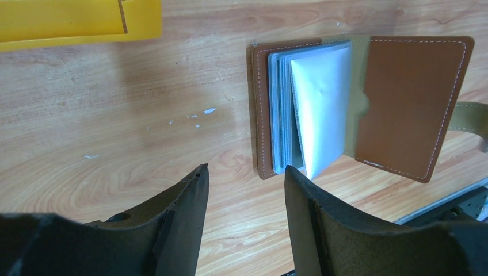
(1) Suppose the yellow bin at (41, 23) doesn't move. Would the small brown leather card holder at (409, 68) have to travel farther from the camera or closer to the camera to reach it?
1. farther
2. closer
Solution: 2.
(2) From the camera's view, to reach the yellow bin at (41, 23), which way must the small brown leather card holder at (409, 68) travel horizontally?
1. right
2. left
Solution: 2.
